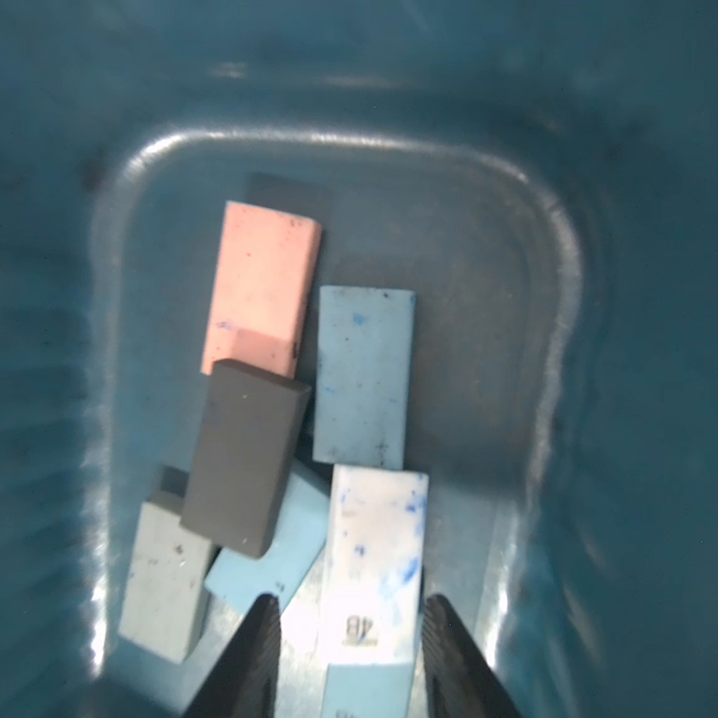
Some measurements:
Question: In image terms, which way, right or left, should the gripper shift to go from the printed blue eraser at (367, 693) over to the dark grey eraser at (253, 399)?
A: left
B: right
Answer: A

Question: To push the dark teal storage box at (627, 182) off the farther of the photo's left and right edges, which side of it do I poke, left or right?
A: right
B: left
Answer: A

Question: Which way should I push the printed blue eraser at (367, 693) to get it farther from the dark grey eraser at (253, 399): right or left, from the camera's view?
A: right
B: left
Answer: A

